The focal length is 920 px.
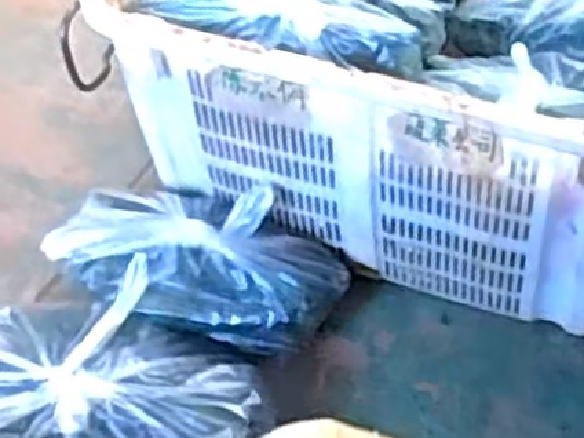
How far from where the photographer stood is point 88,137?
1395 mm

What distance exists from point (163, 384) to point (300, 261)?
210 millimetres

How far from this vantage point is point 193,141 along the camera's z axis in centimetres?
109.9

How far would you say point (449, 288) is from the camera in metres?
1.120

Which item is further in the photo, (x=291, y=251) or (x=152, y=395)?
(x=291, y=251)

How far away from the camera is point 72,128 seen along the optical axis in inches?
55.87

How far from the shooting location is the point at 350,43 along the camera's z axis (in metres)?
0.964

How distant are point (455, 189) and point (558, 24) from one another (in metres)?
0.290

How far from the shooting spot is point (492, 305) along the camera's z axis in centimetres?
111.1

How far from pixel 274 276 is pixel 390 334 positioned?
164 millimetres

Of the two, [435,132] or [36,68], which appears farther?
[36,68]

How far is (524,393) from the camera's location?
1.044m

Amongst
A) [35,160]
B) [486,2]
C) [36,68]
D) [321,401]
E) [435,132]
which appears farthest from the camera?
[36,68]

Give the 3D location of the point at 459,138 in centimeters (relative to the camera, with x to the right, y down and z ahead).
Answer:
(16.7, -8.0, 90.0)

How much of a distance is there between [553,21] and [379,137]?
1.047ft

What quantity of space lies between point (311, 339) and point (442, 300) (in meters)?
0.177

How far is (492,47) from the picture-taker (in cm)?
114.9

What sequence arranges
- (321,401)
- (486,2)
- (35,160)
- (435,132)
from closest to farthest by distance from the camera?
(435,132) → (321,401) → (486,2) → (35,160)

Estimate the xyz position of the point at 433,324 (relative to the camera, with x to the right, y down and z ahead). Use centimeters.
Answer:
(17.4, 12.9, 112.7)

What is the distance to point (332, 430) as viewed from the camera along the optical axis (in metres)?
0.355

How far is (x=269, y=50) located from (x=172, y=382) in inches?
14.03

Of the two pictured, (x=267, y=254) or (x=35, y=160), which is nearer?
(x=267, y=254)

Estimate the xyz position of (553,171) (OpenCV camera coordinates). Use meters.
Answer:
(0.257, -0.046, 0.880)
